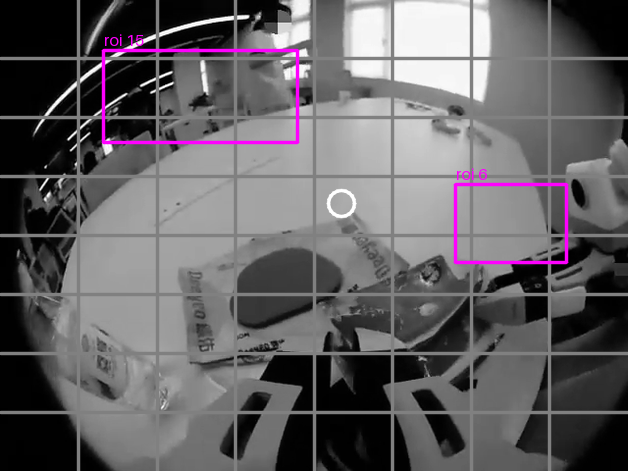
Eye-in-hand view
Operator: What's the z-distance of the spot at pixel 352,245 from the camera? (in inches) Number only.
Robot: 8.6
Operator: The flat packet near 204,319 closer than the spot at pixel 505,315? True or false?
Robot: False.
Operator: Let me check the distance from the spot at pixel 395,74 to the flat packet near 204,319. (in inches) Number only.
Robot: 101.4
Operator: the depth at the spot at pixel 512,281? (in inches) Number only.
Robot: 5.0
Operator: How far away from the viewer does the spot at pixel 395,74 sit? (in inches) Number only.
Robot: 65.9
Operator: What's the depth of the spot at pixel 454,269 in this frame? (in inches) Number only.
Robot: 6.2
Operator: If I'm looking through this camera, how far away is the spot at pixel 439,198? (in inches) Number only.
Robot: 12.2
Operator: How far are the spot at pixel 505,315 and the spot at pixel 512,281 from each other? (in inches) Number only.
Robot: 1.7
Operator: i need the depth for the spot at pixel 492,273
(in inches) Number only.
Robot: 5.7
